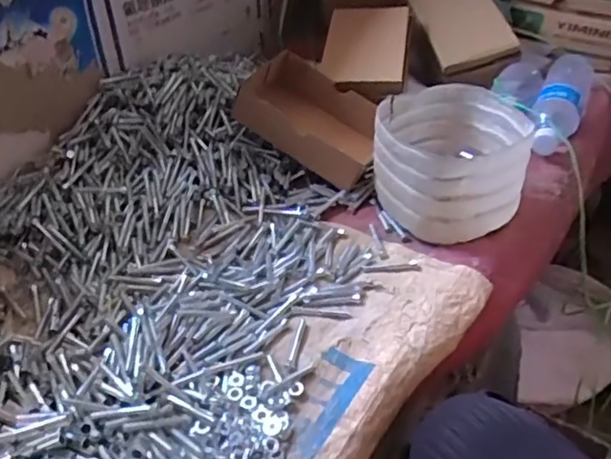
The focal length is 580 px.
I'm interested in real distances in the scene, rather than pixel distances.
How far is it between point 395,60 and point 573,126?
13.08 inches

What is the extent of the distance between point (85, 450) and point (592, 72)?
94.9cm

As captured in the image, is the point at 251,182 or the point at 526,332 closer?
the point at 251,182

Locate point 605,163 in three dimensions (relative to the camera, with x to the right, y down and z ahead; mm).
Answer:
(528, -116, 1047)

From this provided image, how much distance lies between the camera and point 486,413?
0.46 meters

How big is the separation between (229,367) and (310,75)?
18.05 inches

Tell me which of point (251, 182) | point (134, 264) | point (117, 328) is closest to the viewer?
point (117, 328)

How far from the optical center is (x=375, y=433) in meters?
0.49

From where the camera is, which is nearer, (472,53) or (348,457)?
(348,457)

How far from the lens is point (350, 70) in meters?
1.05

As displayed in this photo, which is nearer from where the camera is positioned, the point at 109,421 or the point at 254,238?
the point at 109,421

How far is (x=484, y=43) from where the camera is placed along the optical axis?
3.424ft

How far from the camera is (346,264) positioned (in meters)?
0.64

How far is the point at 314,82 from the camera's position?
0.83m

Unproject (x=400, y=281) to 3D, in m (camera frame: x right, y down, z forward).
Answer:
(0.102, 0.056, 0.628)

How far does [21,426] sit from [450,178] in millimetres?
463

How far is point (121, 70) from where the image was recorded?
32.64 inches

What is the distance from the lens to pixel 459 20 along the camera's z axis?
3.401 ft

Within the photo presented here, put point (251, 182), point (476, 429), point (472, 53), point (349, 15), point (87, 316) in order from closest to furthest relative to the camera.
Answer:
point (476, 429), point (87, 316), point (251, 182), point (349, 15), point (472, 53)

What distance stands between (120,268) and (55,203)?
13.0cm

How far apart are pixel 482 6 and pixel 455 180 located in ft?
1.78

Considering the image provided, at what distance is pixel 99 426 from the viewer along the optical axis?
1.552ft

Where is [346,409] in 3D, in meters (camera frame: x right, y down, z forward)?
(0.035, 0.153, 0.498)
